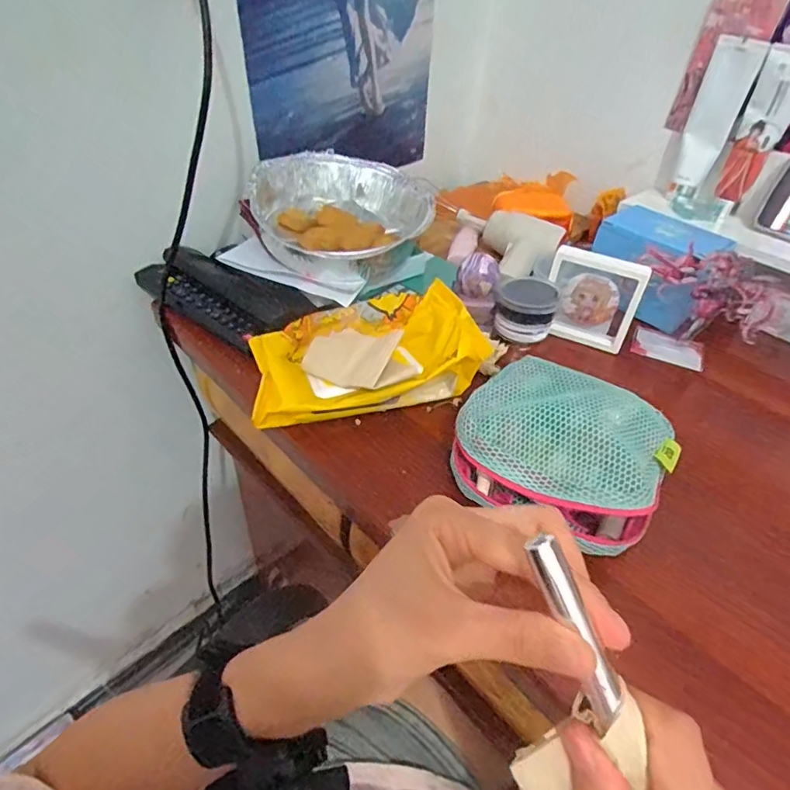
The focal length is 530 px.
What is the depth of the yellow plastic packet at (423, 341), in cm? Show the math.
Edge pixels: (252, 421), (493, 345)
True size ≈ 22.4 cm
Size in the image = √((493 − 252)² + (421 − 345)²) = 253 px
Distance from the camera = focal length × true size ÷ size in the image = 530 × 22.4 ÷ 253 = 46.9 cm
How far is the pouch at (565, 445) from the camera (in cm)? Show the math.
Edge pixels: (459, 409), (659, 501)
True size ≈ 16.4 cm
Size in the image = √((659 − 459)² + (501 − 409)²) = 220 px
Distance from the camera = focal length × true size ÷ size in the image = 530 × 16.4 ÷ 220 = 39.5 cm
